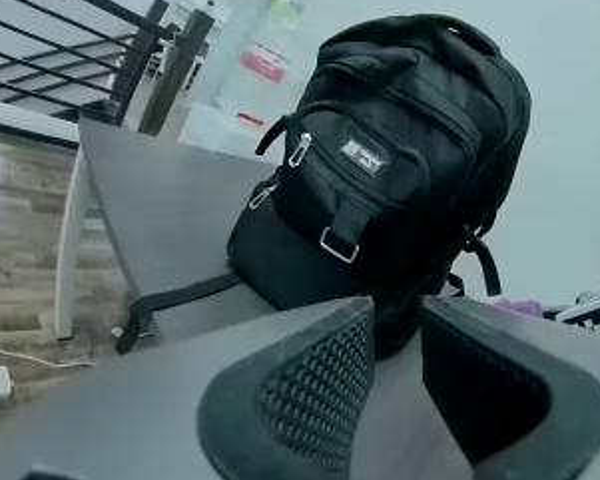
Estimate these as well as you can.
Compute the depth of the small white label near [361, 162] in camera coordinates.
I'd estimate 34.1 cm.
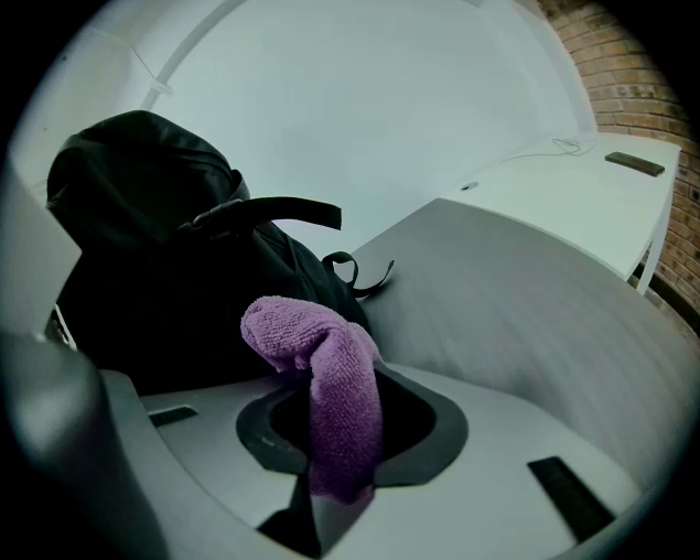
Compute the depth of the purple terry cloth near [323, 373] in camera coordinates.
I'd estimate 6.7 cm.
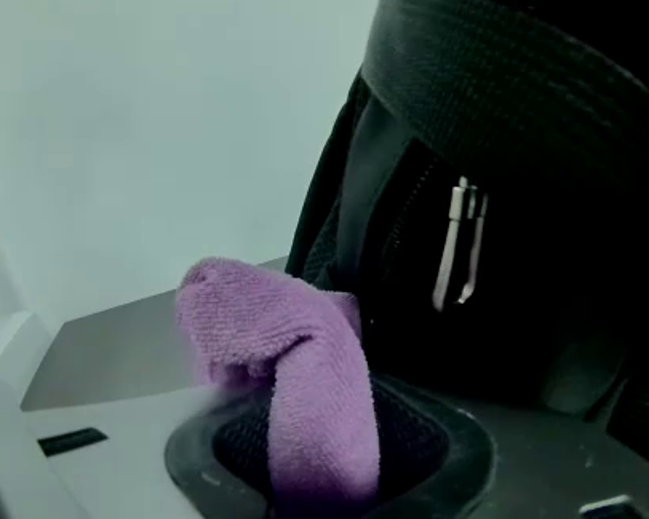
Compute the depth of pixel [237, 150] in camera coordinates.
I'd estimate 49.4 cm.
